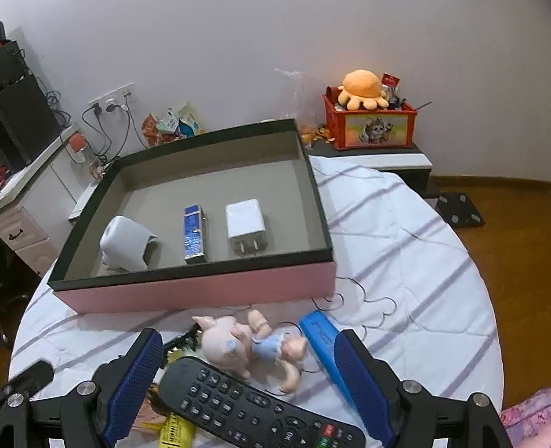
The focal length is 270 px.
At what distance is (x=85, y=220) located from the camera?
282 millimetres

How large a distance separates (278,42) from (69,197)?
1.08 meters

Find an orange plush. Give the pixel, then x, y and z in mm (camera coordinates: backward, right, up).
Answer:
(362,88), at (-856, 320, 494)

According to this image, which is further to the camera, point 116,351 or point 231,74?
point 231,74

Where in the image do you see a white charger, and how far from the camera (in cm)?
[246, 224], 26.4 cm

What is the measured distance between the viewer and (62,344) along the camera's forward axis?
0.681 feet

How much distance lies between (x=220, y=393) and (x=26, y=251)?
122.1cm

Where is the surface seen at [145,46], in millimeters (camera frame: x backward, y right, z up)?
(-835, -487, 745)

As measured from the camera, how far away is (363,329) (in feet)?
0.64

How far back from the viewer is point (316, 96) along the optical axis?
104.7 centimetres

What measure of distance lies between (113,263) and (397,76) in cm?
122.2

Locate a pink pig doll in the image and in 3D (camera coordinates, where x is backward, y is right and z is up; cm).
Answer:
[248,347], at (-17.4, -1.8, -8.5)

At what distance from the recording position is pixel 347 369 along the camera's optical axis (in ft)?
0.31

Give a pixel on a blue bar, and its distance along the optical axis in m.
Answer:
(322, 344), 0.182 m

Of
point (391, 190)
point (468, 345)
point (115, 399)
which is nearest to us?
point (115, 399)

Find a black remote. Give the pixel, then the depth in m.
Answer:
(261, 415), 0.143 m

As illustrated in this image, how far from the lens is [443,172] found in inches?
51.98

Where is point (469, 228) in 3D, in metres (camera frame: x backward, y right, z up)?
(-1.147, 1.008, 0.017)

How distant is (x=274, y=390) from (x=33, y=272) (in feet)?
6.61

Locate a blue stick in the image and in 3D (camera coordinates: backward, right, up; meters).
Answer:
[193, 233], at (-0.271, -0.084, -0.009)

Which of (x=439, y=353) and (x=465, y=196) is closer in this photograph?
(x=439, y=353)

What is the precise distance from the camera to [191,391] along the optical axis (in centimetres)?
15.2

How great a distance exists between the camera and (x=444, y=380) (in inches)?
5.97
